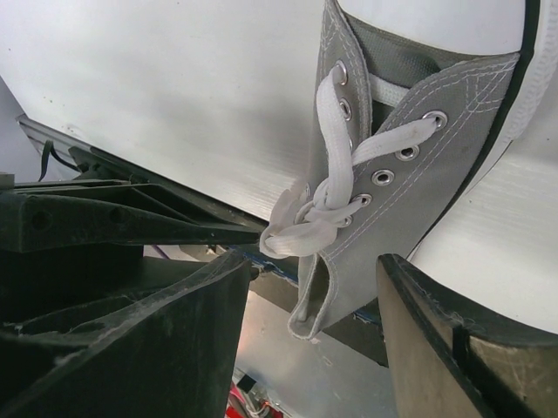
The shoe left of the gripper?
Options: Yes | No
No
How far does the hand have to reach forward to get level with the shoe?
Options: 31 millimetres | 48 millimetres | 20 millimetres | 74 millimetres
31 millimetres
